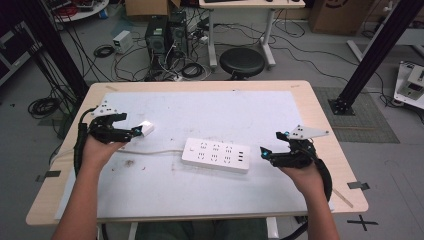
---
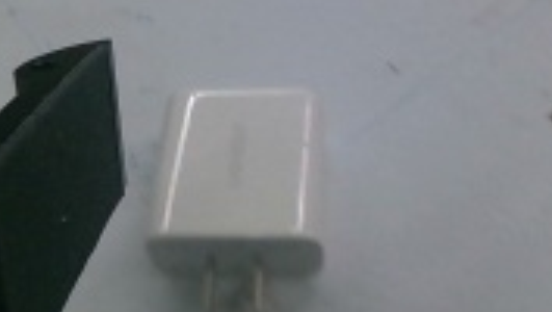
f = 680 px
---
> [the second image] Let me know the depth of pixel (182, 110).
198 millimetres
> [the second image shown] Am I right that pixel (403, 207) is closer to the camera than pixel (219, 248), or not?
no
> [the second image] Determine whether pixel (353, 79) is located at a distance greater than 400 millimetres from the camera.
no
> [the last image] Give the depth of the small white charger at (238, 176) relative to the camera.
185 millimetres
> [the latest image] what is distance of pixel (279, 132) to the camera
191 millimetres
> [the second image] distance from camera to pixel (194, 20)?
253 millimetres
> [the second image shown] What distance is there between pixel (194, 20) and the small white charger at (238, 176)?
91 millimetres
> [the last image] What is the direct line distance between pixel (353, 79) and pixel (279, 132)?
54 millimetres
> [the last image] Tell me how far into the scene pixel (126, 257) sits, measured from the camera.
204 millimetres
